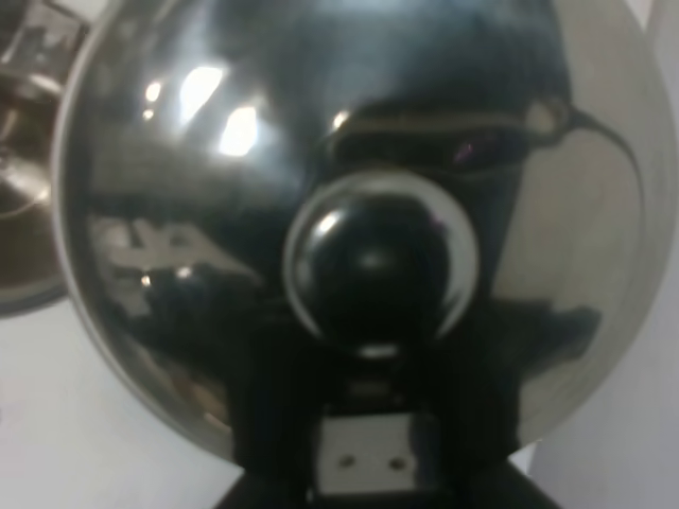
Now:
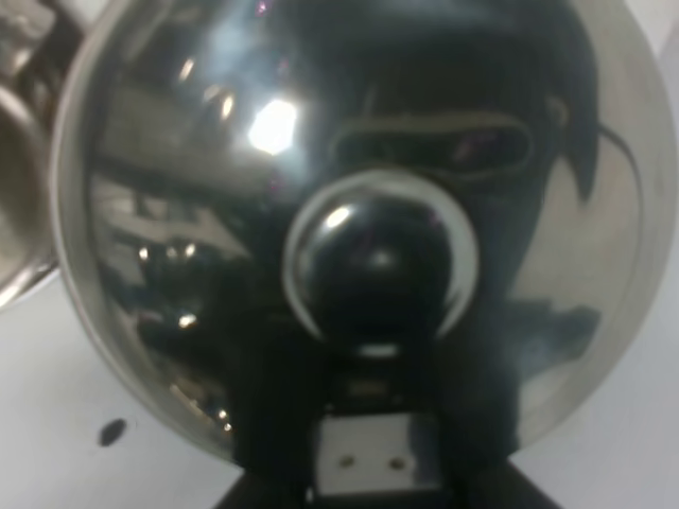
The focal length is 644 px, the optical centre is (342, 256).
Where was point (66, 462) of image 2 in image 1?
[156, 429]
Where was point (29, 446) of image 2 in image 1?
[122, 415]
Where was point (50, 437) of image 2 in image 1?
[139, 406]
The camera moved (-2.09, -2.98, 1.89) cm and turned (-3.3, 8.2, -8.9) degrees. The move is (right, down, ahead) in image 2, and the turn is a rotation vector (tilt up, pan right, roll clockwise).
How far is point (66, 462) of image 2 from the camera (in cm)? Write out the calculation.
In image 1: (156, 429)
Lens distortion: small
With the camera's turn undone = (156, 429) rotated by (3.3, -8.2, 8.9) degrees = (31, 359)
Parallax in y = 359 - 462 = -103 px
Pixels from centre = 359 - 256 = 103 px
Depth = (focal length · move down - pixels from centre · move ahead) / parallax = (644 · (-2.98) - 103 · 1.89) / (-103) = (-1919.12 - 194.67) / (-103) = -2113.79 / (-103) = 20.5 cm
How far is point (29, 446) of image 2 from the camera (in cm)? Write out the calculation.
In image 1: (122, 415)
Lens distortion: small
With the camera's turn undone = (122, 415) rotated by (3.3, -8.2, 8.9) degrees = (-4, 340)
Parallax in y = 340 - 446 = -106 px
Pixels from centre = 340 - 256 = 84 px
Depth = (focal length · move down - pixels from centre · move ahead) / parallax = (644 · (-2.98) - 84 · 1.89) / (-106) = (-1919.12 - 158.76) / (-106) = -2077.88 / (-106) = 19.6 cm
